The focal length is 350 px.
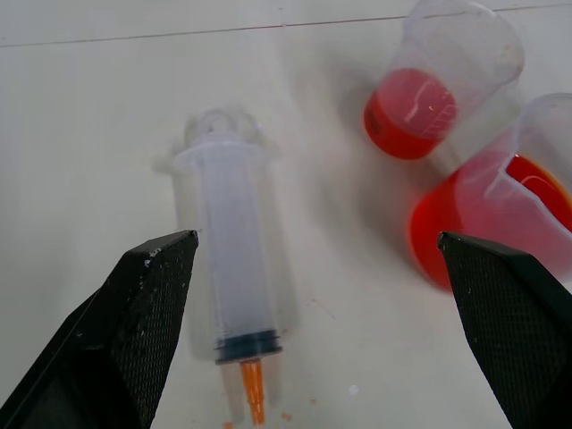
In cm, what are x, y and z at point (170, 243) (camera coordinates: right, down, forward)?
(-2.8, 0.7, 8.5)

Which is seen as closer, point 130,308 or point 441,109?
point 130,308

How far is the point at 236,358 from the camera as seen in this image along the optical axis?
0.18m

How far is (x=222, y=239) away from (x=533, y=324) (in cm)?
16.8

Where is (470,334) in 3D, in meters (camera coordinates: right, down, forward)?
(0.045, 0.029, 0.085)

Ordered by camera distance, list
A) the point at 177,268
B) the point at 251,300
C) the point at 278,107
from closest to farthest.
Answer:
the point at 177,268 < the point at 251,300 < the point at 278,107

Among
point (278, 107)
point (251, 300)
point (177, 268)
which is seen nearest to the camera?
point (177, 268)

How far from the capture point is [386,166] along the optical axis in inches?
10.90

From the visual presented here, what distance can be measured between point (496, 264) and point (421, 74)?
7.68 inches

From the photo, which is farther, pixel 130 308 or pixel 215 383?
pixel 215 383

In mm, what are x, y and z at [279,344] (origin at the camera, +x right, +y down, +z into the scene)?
(-4, 76, 207)

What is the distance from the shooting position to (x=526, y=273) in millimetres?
70

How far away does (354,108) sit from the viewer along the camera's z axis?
0.29 metres

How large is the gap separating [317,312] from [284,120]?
14.7 centimetres

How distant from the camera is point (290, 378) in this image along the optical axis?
0.20 meters

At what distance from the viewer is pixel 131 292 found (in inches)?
2.51

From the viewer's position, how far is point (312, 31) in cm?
32.3

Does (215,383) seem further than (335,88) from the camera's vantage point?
No

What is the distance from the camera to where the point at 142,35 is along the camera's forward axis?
0.933 ft

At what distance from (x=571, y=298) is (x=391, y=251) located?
18.5cm

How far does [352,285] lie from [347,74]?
18.7 cm

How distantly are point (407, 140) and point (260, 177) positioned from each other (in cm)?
11.3

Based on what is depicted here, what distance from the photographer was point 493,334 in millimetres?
76
